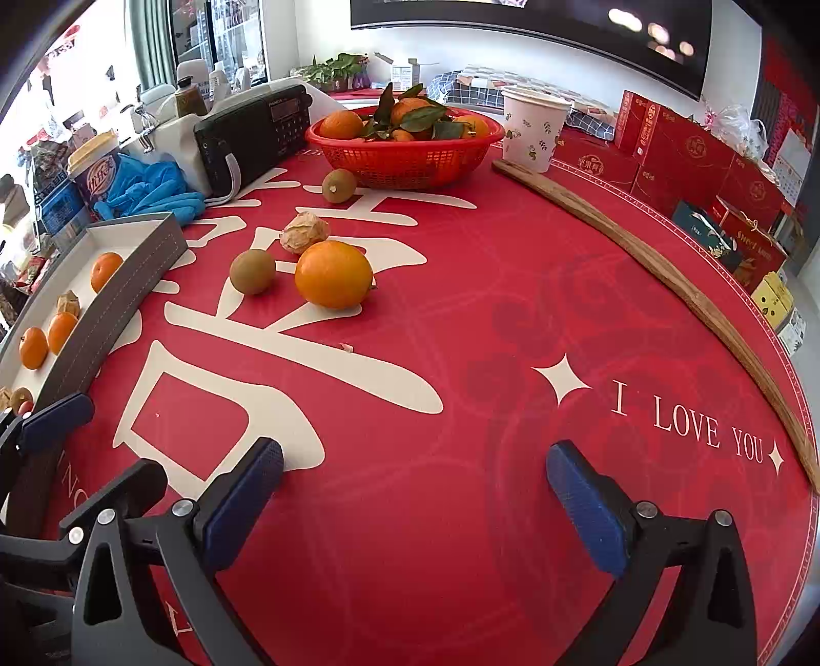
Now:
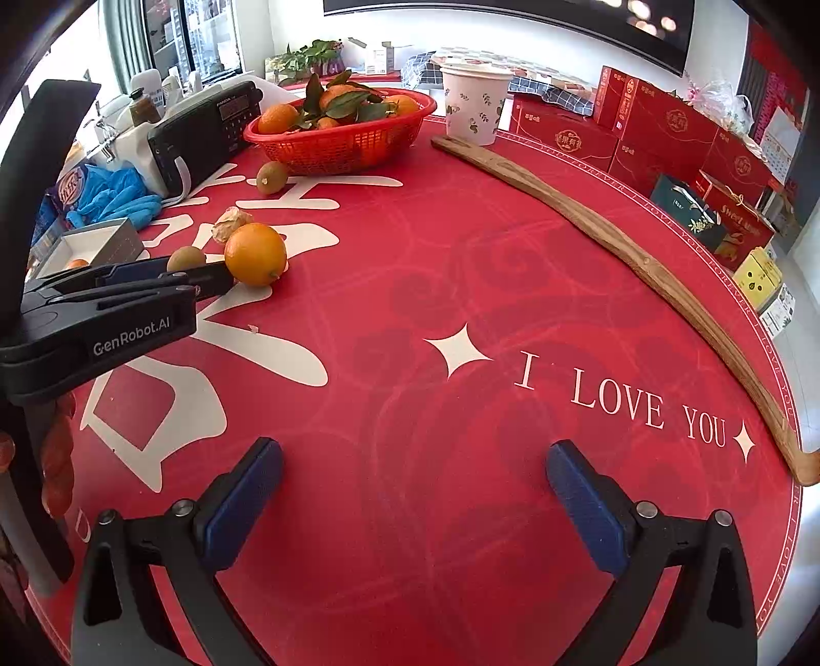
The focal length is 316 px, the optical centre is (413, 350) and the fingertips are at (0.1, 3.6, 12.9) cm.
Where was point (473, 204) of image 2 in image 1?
[548, 234]
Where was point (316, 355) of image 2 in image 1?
[427, 380]
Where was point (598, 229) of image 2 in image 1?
[656, 264]
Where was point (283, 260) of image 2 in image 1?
[370, 275]
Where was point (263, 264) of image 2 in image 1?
[355, 279]
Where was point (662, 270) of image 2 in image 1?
[710, 304]
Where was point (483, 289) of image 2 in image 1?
[574, 320]
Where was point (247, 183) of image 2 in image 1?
[305, 190]
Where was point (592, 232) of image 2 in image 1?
[652, 266]
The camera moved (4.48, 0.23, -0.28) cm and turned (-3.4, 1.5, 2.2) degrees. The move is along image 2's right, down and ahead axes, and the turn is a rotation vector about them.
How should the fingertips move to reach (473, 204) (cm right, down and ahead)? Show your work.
Match in image 1: (548, 234)
Lens distortion: too large to triangulate
Depth by eye ≈ 19.8 cm
Right of the camera ≈ 4.2 cm
Down from the camera ≈ -10.0 cm
From the fingertips = (right, down, depth) - fingertips = (4.2, -10.0, 19.8) - (0.1, 3.6, 12.9) = (4.1, -13.6, 6.9) cm
Between the fingers? no
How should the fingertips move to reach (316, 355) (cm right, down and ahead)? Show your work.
Match in image 1: (427, 380)
Lens distortion: small
Corrected for the turn = (427, 380) rotated by (3.4, -1.5, -2.2) degrees = (419, 361)
Parallax in x = 419 - 316 = 103 px
Pixels from centre = 419 - 413 = 6 px
Depth = (focal length · move right - pixels from centre · move ahead) / parallax = (316 · 4.48 - 6 · (-0.28)) / 103 = (1415.68 - (-1.68)) / 103 = 1417.36 / 103 = 13.8 cm
Right of the camera = (x - centre x) · depth / focal length = (316 - 413) · 13.8 / 316 = -4.2 cm
Down from the camera = (y - centre y) · depth / focal length = (355 - 350) · 13.8 / 316 = 0.2 cm
From the fingertips = (right, down, depth) - fingertips = (-4.2, 0.2, 13.8) - (0.1, 3.6, 12.9) = (-4.3, -3.4, 0.9) cm
Between the fingers? no
